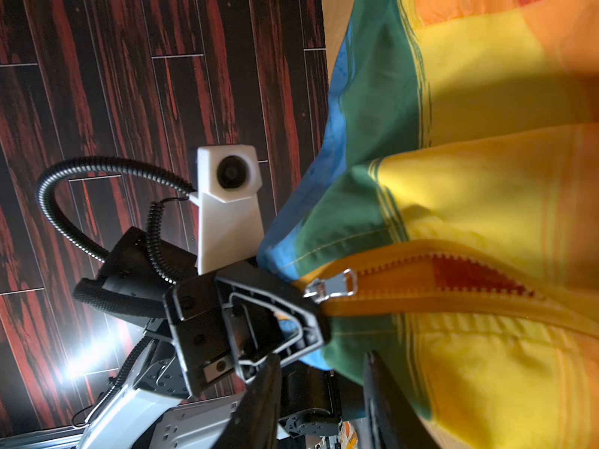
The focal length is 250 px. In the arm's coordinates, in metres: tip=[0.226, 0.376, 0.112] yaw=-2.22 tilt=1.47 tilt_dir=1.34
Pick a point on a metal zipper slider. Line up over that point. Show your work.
Metal zipper slider: at (340, 286)
Going straight down, the gripper lands at: (395, 354)
Error right in the picture ≈ -0.025 m
Error up in the picture ≈ 0.008 m
Picture right, in the arm's axes = (cos(yaw), sin(yaw)) = (cos(-2.22), sin(-2.22)) = (-0.605, -0.797)
Picture up, in the arm's axes = (-sin(yaw), cos(yaw)) = (0.797, -0.605)
Move = error right * picture right + error up * picture up = -0.025 * (-0.605, -0.797) + 0.008 * (0.797, -0.605) = (0.022, 0.015) m
Goal = tip + move = (0.226, 0.376) + (0.022, 0.015) = (0.248, 0.391) m
Length of the move = sqrt(0.022^2 + 0.015^2) = 0.027 m
Lined up to begin with (within 0.02 m)? 0.027 >= 0.02, so no
